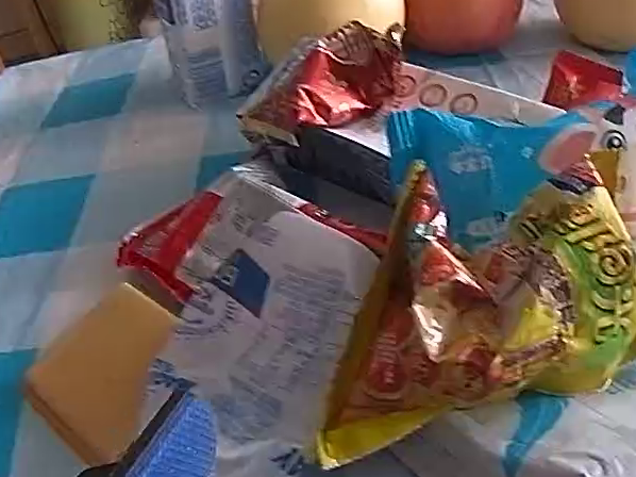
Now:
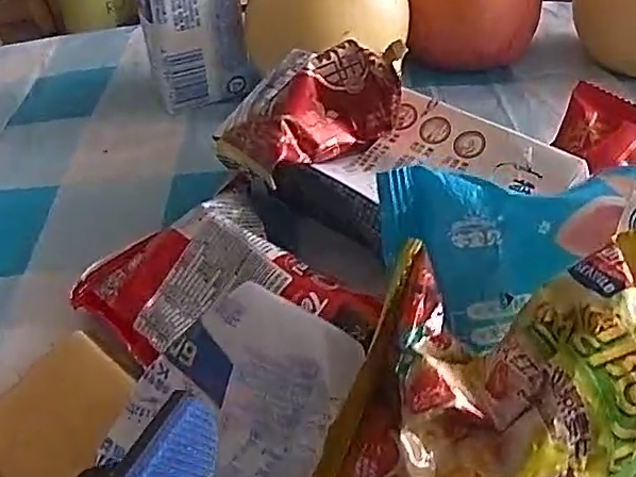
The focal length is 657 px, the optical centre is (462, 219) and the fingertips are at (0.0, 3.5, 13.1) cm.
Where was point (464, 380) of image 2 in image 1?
[465, 266]
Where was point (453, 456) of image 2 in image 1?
[459, 324]
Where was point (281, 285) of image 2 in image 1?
[306, 227]
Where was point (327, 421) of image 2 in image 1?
[350, 318]
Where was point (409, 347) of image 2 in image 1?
[418, 237]
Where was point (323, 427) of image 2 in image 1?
[348, 324]
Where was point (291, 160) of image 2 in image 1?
[310, 122]
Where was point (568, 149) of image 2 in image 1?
[551, 104]
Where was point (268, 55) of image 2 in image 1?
[279, 49]
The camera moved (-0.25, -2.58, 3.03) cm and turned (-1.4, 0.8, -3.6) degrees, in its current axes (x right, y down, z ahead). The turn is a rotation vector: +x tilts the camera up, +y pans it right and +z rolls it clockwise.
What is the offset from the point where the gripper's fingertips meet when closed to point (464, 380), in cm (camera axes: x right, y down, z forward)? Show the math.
Same point in image 1: (465, 266)
Lens distortion: small
Without the rotation = (465, 266) rotated by (1.4, -0.8, 3.6) degrees = (453, 250)
Parallax in y = 250 - 380 = -130 px
Pixels from centre = 250 - 219 = 31 px
Depth = (focal length * move down - pixels from centre * move ahead) / parallax = (657 * (-2.58) - 31 * 3.03) / (-130) = (-1695.06 - 93.93) / (-130) = -1788.99 / (-130) = 13.8 cm
Right of the camera = (x - centre x) * depth / focal length = (464 - 462) * 13.8 / 657 = 0.0 cm
Down from the camera = (y - centre y) * depth / focal length = (380 - 219) * 13.8 / 657 = 3.4 cm
From the fingertips = (right, down, depth) - fingertips = (0.0, 3.4, 13.8) - (0.0, 3.5, 13.1) = (0.0, -0.1, 0.7) cm
Is that point where the fingertips would close? maybe
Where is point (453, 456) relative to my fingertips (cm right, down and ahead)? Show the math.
Same point in image 1: (459, 324)
Lens distortion: small
Without the rotation = (459, 324) rotated by (1.4, -0.8, 3.6) degrees = (444, 307)
Parallax in y = 307 - 456 = -149 px
Pixels from centre = 307 - 219 = 88 px
Depth = (focal length * move down - pixels from centre * move ahead) / parallax = (657 * (-2.58) - 88 * 3.03) / (-149) = (-1695.06 - 266.64) / (-149) = -1961.7 / (-149) = 13.2 cm
Right of the camera ~ -0.2 cm
Down from the camera ~ 5.0 cm
From the fingertips = (right, down, depth) - fingertips = (-0.2, 5.0, 13.2) - (0.0, 3.5, 13.1) = (-0.2, 1.5, 0.1) cm
Is that point where the fingertips would close? maybe
